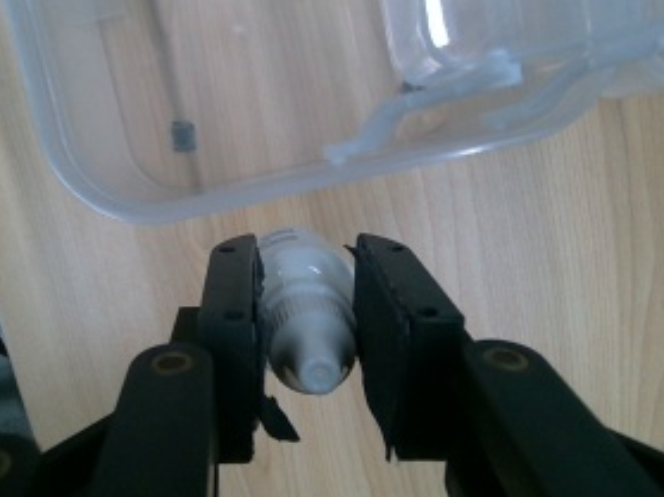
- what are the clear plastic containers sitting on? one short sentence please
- they're sitting on a light wood-grain surface.
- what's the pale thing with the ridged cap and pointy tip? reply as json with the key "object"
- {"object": "small bottle"}
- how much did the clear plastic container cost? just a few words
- can't tell from the photo
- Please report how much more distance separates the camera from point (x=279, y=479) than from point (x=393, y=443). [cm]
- About 21.0cm.
